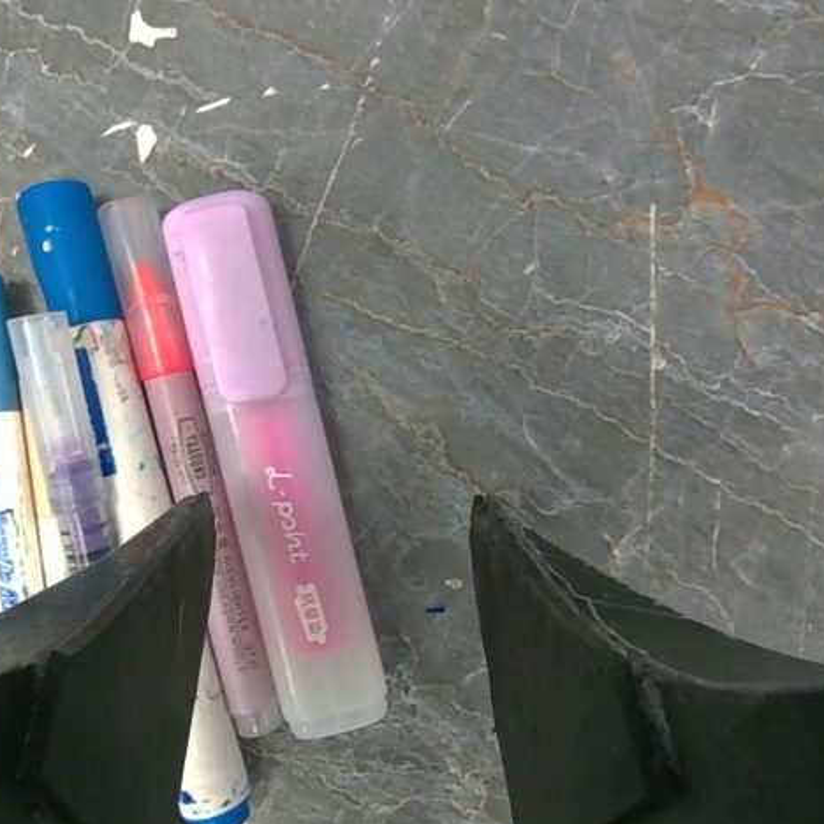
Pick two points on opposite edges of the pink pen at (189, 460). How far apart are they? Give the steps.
Actual size ≈ 12.0 cm
Endpoints: (125, 200), (257, 735)
Size in pixels = sqrt((257 - 125)^2 + (735 - 200)^2) = 551 px
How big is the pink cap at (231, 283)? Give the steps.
Actual size ≈ 4.4 cm
Endpoints: (210, 195), (260, 399)
Size in pixels = sqrt((260 - 210)^2 + (399 - 195)^2) = 210 px
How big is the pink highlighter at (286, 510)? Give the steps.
Actual size ≈ 11.5 cm
Endpoints: (210, 195), (340, 731)
Size in pixels = sqrt((340 - 210)^2 + (731 - 195)^2) = 552 px
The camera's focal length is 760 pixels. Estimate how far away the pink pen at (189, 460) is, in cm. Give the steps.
Depth = focal length * actual size / size in pixels = 760 * 12.0 / 551 = 16.6 cm
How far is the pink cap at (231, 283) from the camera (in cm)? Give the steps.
Depth = focal length * actual size / size in pixels = 760 * 4.4 / 210 = 15.9 cm
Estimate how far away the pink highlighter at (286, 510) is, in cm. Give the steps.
Depth = focal length * actual size / size in pixels = 760 * 11.5 / 552 = 15.8 cm
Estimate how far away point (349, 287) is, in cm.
17.2
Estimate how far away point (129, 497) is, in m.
0.159
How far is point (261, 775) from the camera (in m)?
0.174
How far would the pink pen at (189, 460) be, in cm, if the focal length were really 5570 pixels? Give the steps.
Depth = focal length * actual size / size in pixels = 5570 * 12.0 / 551 = 121.3 cm
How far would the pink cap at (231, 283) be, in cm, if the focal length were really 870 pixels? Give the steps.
Depth = focal length * actual size / size in pixels = 870 * 4.4 / 210 = 18.2 cm
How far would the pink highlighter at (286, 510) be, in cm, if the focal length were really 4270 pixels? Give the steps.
Depth = focal length * actual size / size in pixels = 4270 * 11.5 / 552 = 89.0 cm
